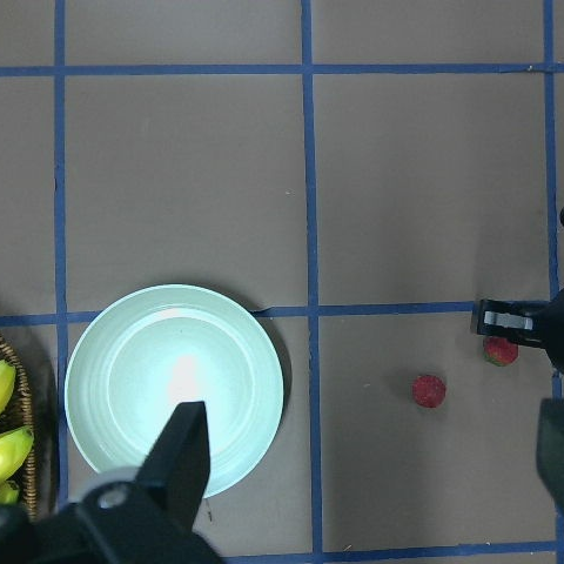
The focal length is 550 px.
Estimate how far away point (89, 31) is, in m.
0.520
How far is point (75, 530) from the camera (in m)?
0.093
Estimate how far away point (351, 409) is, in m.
0.526
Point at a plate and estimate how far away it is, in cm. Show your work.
Pixel: (167, 346)
Edges: (69, 361), (281, 409)
Span in pixels = sqrt((281 - 69)^2 + (409 - 361)^2) = 217 px
True span: about 19.4 cm
Distance from the camera = focal length * true span / span in pixels = 550 * 19.4 / 217 = 49.2 cm
